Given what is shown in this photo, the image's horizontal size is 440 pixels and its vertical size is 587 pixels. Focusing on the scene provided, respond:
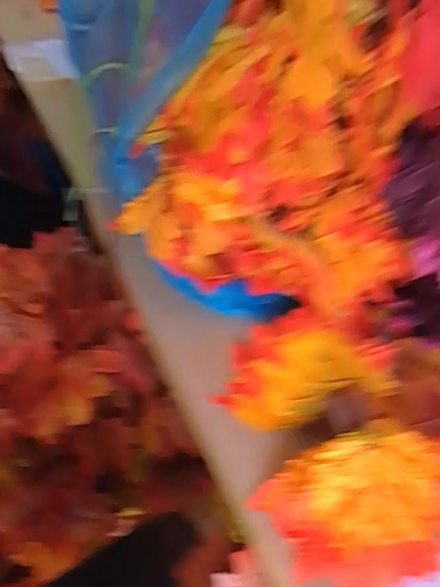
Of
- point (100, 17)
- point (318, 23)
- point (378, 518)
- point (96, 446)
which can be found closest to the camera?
point (378, 518)

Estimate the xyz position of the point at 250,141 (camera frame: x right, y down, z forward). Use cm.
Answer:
(2.2, -10.5, 40.4)

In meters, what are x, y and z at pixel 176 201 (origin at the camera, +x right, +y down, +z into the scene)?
(-0.038, -0.072, 0.457)

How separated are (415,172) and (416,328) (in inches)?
4.66

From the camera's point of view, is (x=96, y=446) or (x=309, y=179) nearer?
(x=309, y=179)

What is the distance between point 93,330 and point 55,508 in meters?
0.261

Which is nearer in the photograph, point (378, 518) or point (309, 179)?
point (378, 518)

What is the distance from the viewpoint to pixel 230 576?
1.032ft

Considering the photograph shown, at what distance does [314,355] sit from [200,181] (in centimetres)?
17.8

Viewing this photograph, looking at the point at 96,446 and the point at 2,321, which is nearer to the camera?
the point at 2,321

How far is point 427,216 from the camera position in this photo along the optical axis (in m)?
0.401

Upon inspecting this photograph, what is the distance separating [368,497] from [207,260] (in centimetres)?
27.0

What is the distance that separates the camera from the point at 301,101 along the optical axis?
0.447 m

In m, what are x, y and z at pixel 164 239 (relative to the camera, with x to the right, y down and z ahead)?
(-0.049, -0.040, 0.450)

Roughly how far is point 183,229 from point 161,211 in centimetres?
2.6

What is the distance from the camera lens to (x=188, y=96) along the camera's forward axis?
0.395 m

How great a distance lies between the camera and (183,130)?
42.7cm

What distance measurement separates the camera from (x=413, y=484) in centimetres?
28.3

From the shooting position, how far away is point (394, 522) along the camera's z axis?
10.27 inches

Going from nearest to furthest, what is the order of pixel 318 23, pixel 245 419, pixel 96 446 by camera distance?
pixel 245 419
pixel 318 23
pixel 96 446

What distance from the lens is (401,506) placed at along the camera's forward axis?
27.0cm

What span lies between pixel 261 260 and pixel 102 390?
211 mm

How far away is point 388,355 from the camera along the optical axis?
0.396 metres
